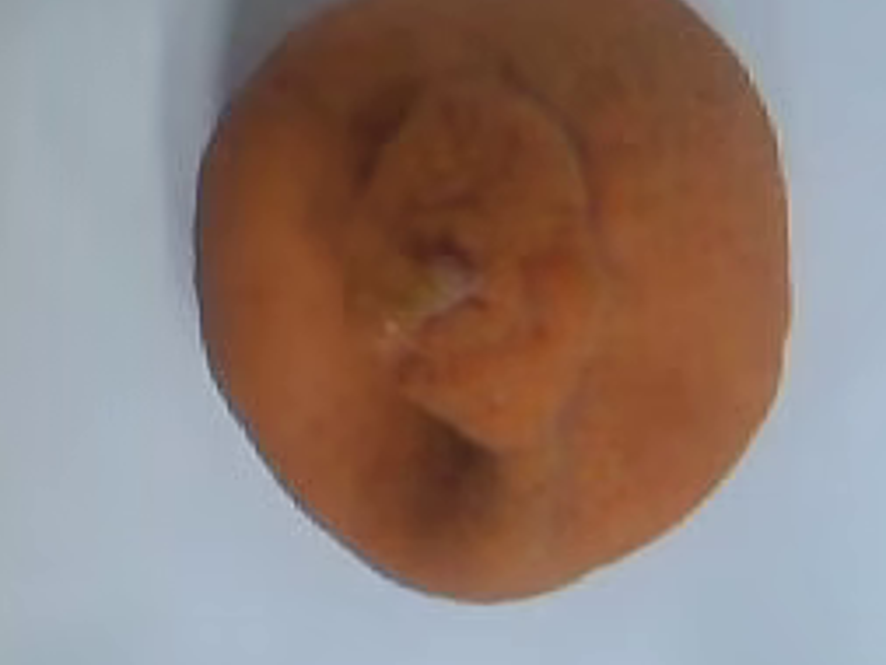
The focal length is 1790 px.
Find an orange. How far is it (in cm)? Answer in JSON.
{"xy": [495, 274], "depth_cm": 19.2}
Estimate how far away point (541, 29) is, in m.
0.211
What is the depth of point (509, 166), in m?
0.194
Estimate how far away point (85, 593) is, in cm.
28.4
